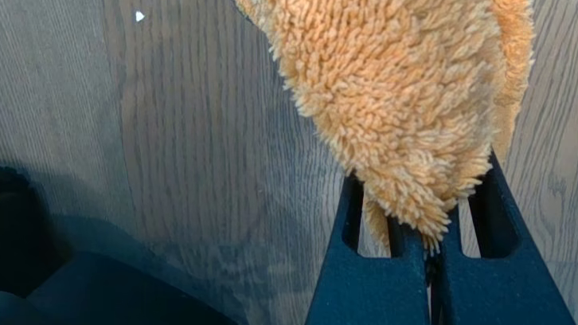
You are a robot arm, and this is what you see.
How far away from the viewer does point (111, 42) sit in centimetres?

43.1

How far away from the viewer does point (573, 124) sit in centimetres?

40.0

How far away from the viewer does point (168, 107) sit in centimetres?

45.4

How far away from the viewer does point (125, 209) sit in centimetres?

51.7

How far away from the viewer does point (574, 242) sit in centimetres?

45.7

How far away from the viewer does point (89, 25) sit in centimetres?

42.7

How far off is point (94, 0) from whoever took this picture in centimetres?

41.5

what's the real distance point (574, 242) to point (168, 107)
In centimetres, please.

39.0

